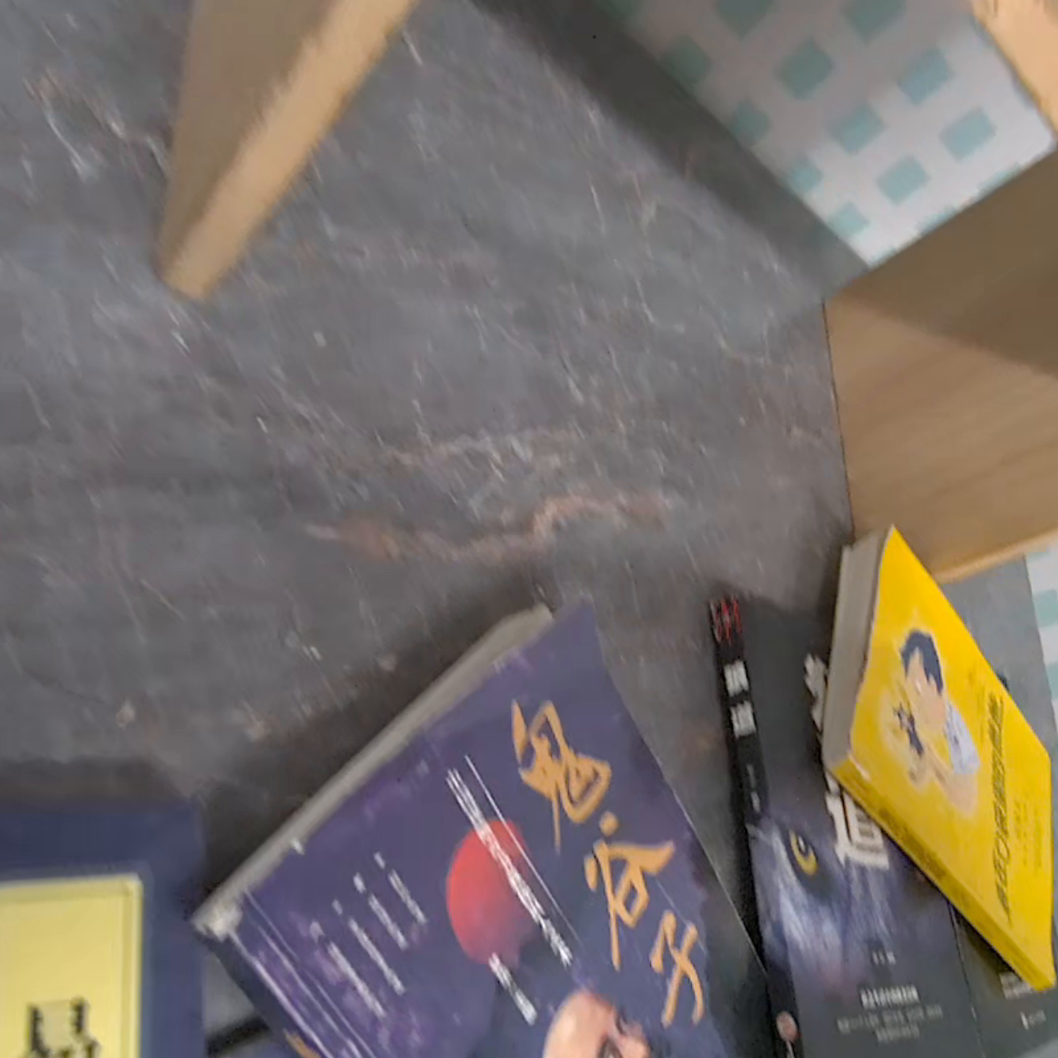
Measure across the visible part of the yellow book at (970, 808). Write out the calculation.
Physical size ≈ 22.0 cm
Edges: (836, 607), (1051, 929)
Size in the image = √((1051 - 836)² + (929 - 607)²) = 387 px
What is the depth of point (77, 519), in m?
0.229
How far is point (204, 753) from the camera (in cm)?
23.8
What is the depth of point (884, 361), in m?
0.540
